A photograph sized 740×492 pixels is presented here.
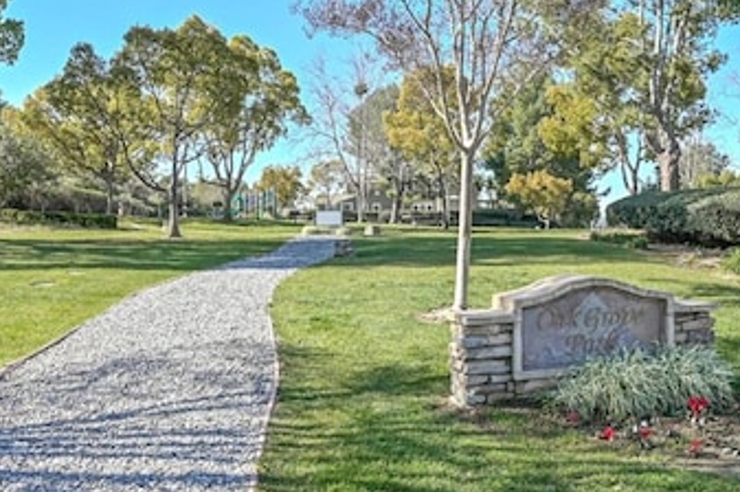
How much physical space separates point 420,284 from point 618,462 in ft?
24.8

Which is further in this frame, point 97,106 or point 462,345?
point 97,106

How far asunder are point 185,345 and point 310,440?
3.10 meters

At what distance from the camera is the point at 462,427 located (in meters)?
4.91

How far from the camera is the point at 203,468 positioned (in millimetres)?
4411

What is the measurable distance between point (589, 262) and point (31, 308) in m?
9.50

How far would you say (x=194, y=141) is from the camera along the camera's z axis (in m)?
32.8

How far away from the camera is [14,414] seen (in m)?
5.48

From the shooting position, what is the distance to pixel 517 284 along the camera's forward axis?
11173mm

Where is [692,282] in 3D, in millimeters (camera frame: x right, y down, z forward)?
(4737, 517, 11337)

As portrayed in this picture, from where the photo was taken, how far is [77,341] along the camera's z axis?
7.85m

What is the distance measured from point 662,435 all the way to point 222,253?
15.2 m

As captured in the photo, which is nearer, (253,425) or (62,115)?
(253,425)

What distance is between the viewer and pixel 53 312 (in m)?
9.46

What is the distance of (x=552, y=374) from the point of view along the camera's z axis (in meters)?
5.39

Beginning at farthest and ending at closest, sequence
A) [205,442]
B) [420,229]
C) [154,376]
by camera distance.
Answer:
[420,229], [154,376], [205,442]

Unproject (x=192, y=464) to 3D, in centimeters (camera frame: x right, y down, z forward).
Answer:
(-97, 119, 448)

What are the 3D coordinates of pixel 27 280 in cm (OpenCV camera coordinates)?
(-546, 51, 1282)

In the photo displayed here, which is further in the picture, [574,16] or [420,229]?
[420,229]

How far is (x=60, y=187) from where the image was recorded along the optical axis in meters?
33.7

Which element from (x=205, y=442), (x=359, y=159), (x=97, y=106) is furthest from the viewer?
(x=359, y=159)

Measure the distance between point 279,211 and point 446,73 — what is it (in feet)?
150

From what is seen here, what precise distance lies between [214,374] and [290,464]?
88.0 inches
